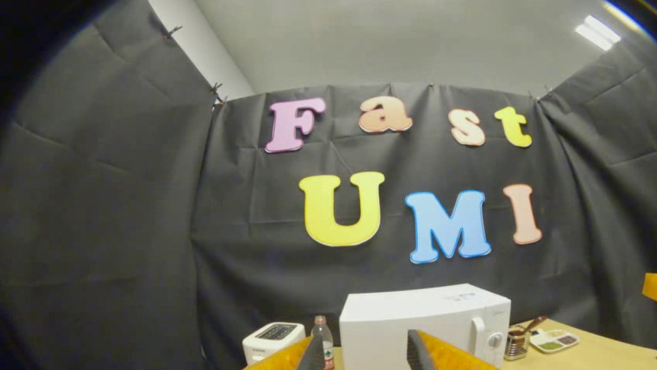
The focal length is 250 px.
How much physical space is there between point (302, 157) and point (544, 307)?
4.575 ft

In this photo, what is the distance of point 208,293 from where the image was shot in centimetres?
88.9

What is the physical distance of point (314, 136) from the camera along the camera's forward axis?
1.174 m

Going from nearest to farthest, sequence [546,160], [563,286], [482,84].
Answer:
1. [563,286]
2. [546,160]
3. [482,84]

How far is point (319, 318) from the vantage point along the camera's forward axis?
631 mm

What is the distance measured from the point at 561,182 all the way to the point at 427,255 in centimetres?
94.6

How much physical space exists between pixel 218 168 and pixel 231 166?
0.063 metres

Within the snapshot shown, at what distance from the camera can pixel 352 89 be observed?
4.231 ft

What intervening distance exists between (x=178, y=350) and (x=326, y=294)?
0.681 meters

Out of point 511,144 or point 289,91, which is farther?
point 289,91

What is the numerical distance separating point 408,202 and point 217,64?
84.32 inches

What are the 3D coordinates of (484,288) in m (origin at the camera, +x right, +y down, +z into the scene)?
(0.650, 0.475, 0.801)

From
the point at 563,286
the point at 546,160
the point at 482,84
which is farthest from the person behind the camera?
the point at 482,84

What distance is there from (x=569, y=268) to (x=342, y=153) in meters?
1.316

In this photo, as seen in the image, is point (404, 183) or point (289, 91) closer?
point (404, 183)

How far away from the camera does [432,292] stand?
0.683 meters

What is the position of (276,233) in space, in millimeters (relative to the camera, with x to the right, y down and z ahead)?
(-218, 219, 980)

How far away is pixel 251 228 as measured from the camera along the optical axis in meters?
0.996

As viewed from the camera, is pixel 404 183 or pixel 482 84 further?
pixel 482 84

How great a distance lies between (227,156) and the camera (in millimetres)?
1147

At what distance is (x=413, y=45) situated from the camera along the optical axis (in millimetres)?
1926

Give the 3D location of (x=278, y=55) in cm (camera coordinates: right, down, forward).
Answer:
(-54.1, -150.7, 217.5)

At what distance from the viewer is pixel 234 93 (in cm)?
221.3
